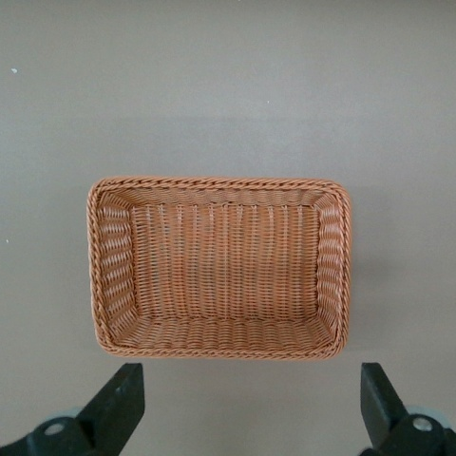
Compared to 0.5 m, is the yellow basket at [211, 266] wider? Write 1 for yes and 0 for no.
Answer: 0
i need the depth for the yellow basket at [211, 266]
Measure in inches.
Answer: 21 in
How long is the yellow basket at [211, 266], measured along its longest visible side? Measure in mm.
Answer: 335 mm
